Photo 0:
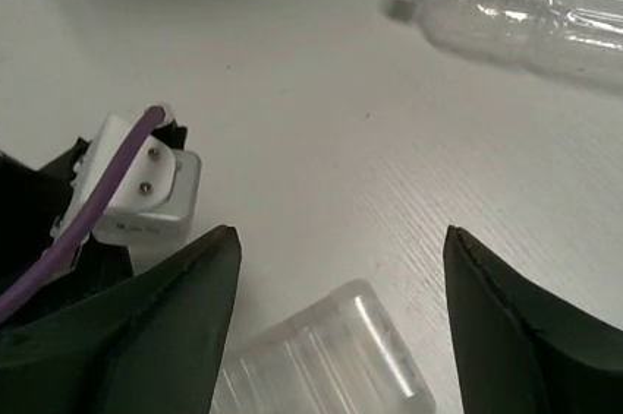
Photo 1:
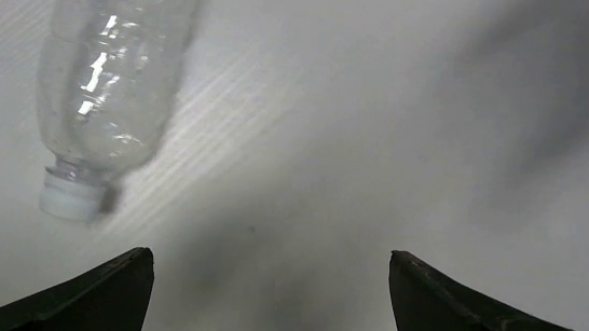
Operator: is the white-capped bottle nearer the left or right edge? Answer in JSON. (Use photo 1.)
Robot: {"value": "left"}
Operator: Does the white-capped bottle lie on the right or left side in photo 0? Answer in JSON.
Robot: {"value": "right"}
